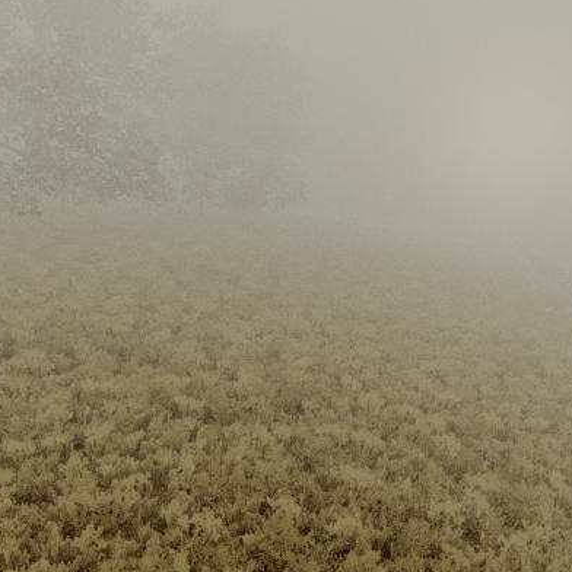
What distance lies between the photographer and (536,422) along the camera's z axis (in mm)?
10090

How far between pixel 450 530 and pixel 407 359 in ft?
24.5

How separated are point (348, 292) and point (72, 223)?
1706 cm

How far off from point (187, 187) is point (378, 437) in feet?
105

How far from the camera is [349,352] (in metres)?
13.4

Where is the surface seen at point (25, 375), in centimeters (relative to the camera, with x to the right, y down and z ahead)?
(-499, 175, 964)

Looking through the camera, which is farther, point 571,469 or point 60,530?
point 571,469

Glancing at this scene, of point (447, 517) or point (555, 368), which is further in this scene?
point (555, 368)

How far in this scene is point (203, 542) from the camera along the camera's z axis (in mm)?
6179

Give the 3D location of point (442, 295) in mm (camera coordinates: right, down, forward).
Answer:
(8049, 490, 23063)

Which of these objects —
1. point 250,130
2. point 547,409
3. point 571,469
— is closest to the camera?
point 571,469

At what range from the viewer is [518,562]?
20.0ft

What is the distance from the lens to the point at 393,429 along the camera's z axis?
9.62 meters

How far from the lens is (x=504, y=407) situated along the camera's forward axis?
11.0 metres

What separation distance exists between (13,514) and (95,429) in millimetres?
2179

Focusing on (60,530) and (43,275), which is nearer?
(60,530)

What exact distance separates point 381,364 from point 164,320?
630 cm

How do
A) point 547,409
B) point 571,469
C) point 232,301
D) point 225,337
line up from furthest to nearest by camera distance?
point 232,301 > point 225,337 > point 547,409 > point 571,469

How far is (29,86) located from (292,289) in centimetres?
1432

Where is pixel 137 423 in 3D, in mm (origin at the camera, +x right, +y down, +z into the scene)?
(-2740, 2606, 9104)

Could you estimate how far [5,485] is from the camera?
701cm
